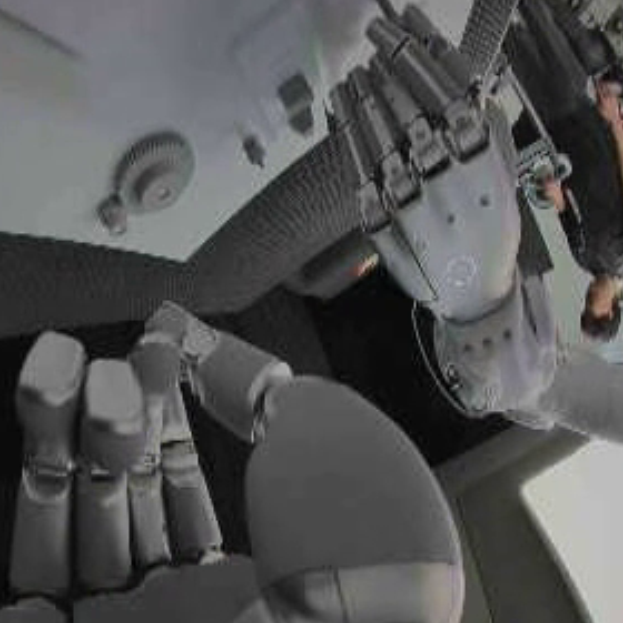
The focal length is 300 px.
What's the distance to the spot at pixel (139, 201) from the camera position? No need to be exact. Spell it out.

seven inches

Find the depth of the spot at pixel (292, 223). No need to be exact. Spell it out.

nineteen inches

The spot at pixel (139, 201) is how far from the spot at pixel (23, 114)? No need to be exact. Spell it out.

four inches

Can you tell how far the spot at pixel (23, 114) is from the camera? No need to be exact. Spell it out.

four inches

Checking: how far is the spot at pixel (268, 161) from the spot at pixel (292, 223)? No need to be exact. Spell it out.

eight inches

How much more distant than the spot at pixel (30, 236) is the spot at pixel (268, 161)? No need to be exact. Spell it out.

six inches

